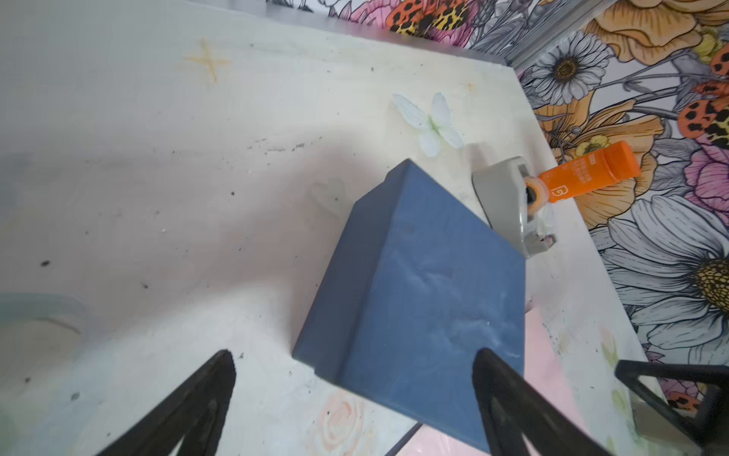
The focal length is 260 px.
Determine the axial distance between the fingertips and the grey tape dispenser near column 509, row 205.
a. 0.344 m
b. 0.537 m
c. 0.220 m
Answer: c.
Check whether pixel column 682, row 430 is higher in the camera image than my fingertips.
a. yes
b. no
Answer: b.
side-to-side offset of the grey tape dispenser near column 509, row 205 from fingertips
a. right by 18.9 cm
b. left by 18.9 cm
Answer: a.
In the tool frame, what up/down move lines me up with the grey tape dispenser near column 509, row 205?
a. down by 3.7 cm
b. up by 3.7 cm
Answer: a.
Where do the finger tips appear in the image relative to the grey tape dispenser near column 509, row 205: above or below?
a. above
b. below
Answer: b.
